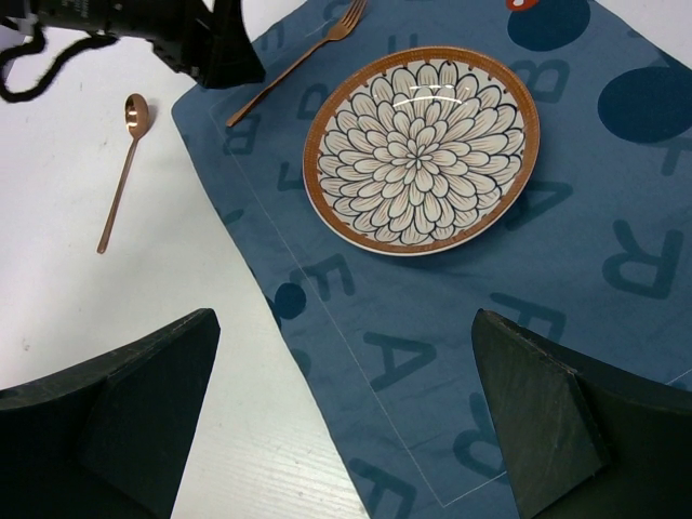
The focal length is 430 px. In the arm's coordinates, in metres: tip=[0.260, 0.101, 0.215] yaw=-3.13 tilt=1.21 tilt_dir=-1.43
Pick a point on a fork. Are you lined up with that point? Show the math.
Fork: pixel (349, 21)
Going straight down, the gripper lands at: (433, 366)
Offset right in the image ≈ -0.066 m
Offset up in the image ≈ 0.383 m
Image right, in the arm's axes = (cos(yaw), sin(yaw)) = (cos(-3.13), sin(-3.13)) = (-1.000, -0.012)
Image up, in the arm's axes = (-sin(yaw), cos(yaw)) = (0.012, -1.000)
Move = offset right × image right + offset up × image up = -0.066 × (-1.000, -0.012) + 0.383 × (0.012, -1.000) = (0.071, -0.382) m
New position = tip + move = (0.260, 0.101) + (0.071, -0.382) = (0.331, -0.281) m
Length of the move = √(0.071² + (-0.382)²) = 0.389 m
Lined up (within 0.02 m)? 0.389 ≥ 0.02, so no
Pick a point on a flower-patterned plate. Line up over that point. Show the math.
Flower-patterned plate: pixel (422, 148)
Going straight down, the gripper lands at: (433, 366)
Offset right in the image ≈ 0.004 m
Offset up in the image ≈ 0.196 m
Image right, in the arm's axes = (cos(yaw), sin(yaw)) = (cos(-3.13), sin(-3.13)) = (-1.000, -0.012)
Image up, in the arm's axes = (-sin(yaw), cos(yaw)) = (0.012, -1.000)
Move = offset right × image right + offset up × image up = 0.004 × (-1.000, -0.012) + 0.196 × (0.012, -1.000) = (-0.002, -0.196) m
New position = tip + move = (0.260, 0.101) + (-0.002, -0.196) = (0.258, -0.095) m
Length of the move = √((-0.002)² + (-0.196)²) = 0.196 m
Lined up before the move (within 0.02 m)? 0.196 ≥ 0.02, so no
